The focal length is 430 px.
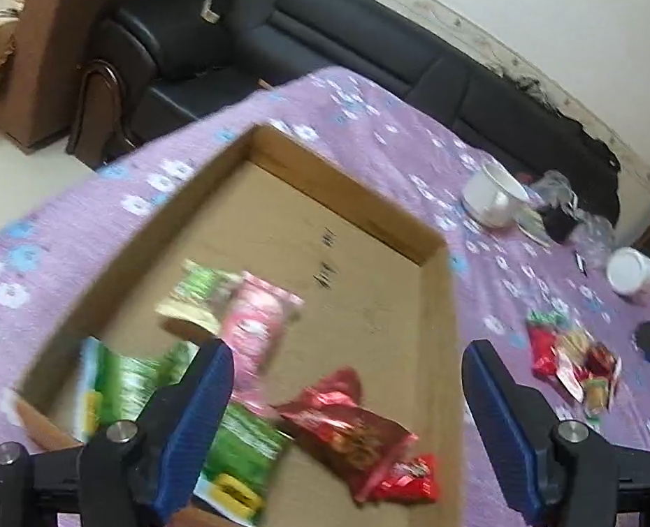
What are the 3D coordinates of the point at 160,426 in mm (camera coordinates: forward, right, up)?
(78, -33, -33)

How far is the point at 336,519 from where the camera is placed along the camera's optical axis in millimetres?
182

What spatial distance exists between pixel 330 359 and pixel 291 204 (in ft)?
0.47

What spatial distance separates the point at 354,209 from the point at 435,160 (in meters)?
0.31

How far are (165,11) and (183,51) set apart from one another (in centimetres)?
20.2

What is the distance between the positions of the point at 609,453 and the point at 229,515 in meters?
0.13

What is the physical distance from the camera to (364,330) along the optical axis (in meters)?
0.29

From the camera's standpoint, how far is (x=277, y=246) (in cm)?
30.0

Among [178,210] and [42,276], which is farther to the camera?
[178,210]

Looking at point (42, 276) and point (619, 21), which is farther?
point (619, 21)

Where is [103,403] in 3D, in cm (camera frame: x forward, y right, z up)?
(14.7, -8.7, -5.6)

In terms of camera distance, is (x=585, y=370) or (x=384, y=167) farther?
(x=384, y=167)

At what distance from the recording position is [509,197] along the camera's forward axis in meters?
0.49

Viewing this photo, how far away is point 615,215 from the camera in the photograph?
152.7 cm

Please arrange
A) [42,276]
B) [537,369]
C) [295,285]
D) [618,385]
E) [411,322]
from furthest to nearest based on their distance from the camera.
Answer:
[618,385], [537,369], [411,322], [295,285], [42,276]

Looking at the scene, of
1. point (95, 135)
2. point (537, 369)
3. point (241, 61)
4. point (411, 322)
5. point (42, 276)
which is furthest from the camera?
point (241, 61)

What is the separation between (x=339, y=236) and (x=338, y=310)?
0.08 meters

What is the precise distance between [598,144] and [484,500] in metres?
1.79

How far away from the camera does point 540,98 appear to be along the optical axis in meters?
1.52

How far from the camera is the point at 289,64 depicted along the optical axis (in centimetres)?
137.7

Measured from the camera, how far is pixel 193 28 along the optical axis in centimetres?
118.9

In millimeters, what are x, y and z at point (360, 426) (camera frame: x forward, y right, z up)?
(198, 16, -79)

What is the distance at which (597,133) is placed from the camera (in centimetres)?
156.1
